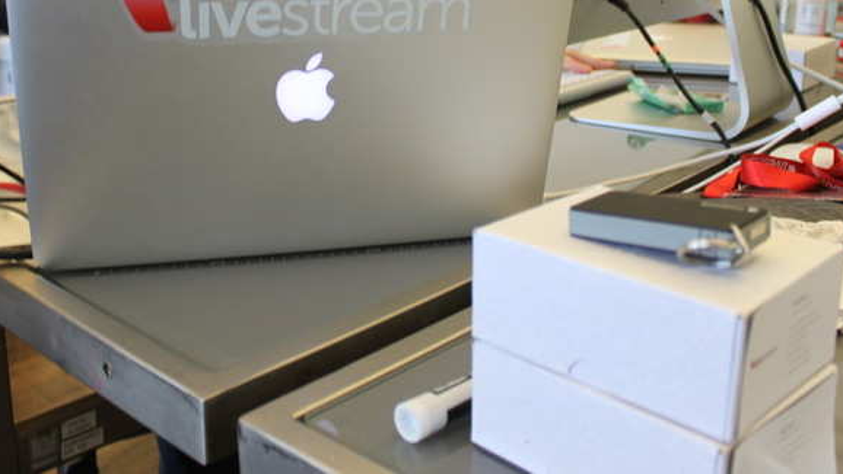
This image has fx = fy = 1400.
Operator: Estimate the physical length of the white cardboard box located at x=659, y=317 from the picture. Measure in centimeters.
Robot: About 18.3 centimeters.
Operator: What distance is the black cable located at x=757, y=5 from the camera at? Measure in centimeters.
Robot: About 119.0 centimeters.
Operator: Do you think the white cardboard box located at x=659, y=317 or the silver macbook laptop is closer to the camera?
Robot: The white cardboard box.
